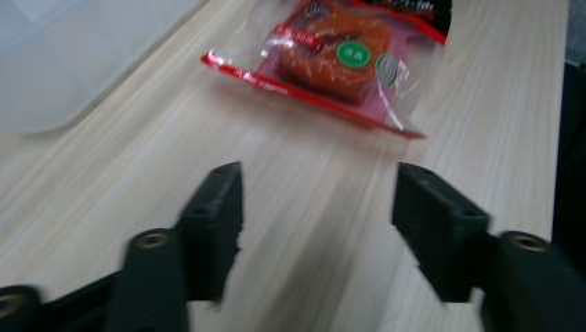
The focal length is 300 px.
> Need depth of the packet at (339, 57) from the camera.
It's 6.0 inches away.
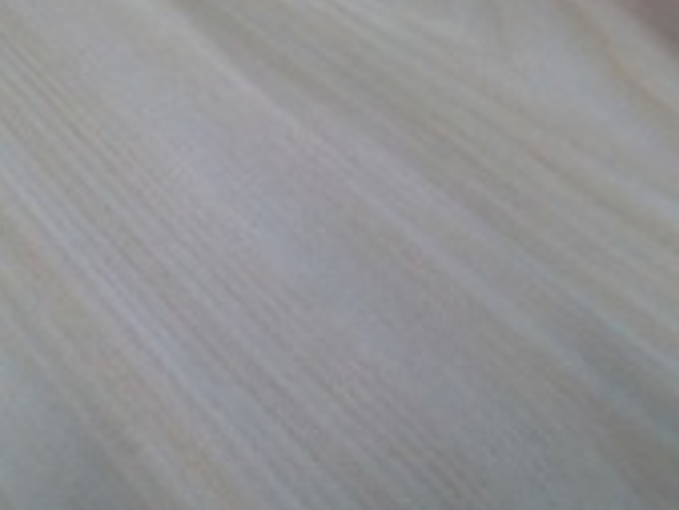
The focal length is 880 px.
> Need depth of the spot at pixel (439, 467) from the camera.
It's 5.3 inches away.
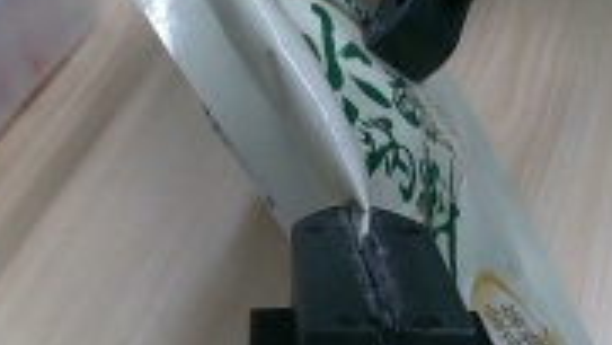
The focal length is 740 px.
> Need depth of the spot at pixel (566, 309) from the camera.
It's 7.9 inches away.
